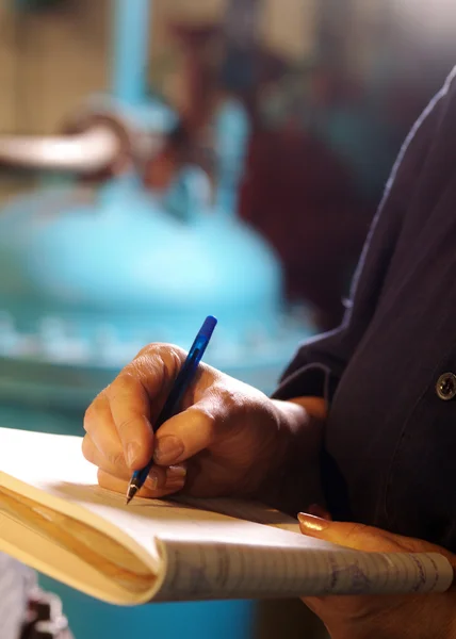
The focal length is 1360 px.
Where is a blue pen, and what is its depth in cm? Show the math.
Position in the image: (176, 394)
Opposite edges: (127, 503), (212, 317)
Size in the image = sqrt((212 - 127)^2 + (503 - 317)^2) = 205 px
Physical size: about 13.3 cm
Distance = focal length * physical size / size in the image = 1360 * 13.3 / 205 = 88.2 cm
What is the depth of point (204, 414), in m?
0.852
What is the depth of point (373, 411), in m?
0.959
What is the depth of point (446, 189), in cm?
97.8
